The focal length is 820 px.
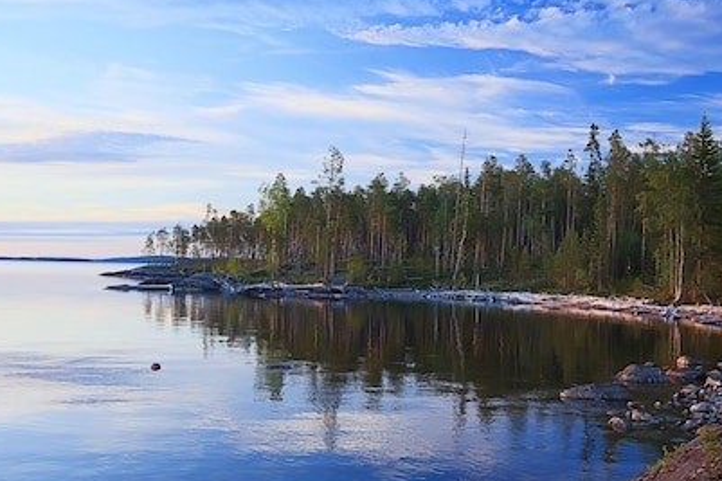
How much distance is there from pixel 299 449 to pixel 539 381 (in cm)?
1618

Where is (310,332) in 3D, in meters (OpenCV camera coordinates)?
(-3.65, 6.62, 59.15)

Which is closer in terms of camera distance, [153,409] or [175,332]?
[153,409]

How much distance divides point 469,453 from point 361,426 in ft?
14.8

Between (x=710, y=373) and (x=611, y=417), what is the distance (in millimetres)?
10720

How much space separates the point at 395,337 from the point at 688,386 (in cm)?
2487

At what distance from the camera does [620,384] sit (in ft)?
105

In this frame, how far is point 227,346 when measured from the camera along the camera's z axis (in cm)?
4862

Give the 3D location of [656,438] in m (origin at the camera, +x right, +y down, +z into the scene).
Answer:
(8.31, 5.59, 23.72)

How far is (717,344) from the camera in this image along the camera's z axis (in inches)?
1964

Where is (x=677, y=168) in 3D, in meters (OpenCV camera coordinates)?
(30.59, -6.95, 81.91)

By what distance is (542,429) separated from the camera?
25289 mm

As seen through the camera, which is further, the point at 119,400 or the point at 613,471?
the point at 119,400

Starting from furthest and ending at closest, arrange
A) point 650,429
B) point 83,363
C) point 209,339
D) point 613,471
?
point 209,339, point 83,363, point 650,429, point 613,471

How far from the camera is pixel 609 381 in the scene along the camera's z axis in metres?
35.6

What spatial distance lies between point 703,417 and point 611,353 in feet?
65.2

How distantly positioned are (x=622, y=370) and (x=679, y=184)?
4622 centimetres

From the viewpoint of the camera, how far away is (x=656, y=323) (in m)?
67.8

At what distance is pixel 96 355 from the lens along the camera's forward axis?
140 ft

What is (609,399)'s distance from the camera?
30.1 meters

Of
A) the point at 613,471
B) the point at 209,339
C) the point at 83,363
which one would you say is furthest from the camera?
the point at 209,339

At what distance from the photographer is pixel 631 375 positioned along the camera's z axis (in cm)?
3470
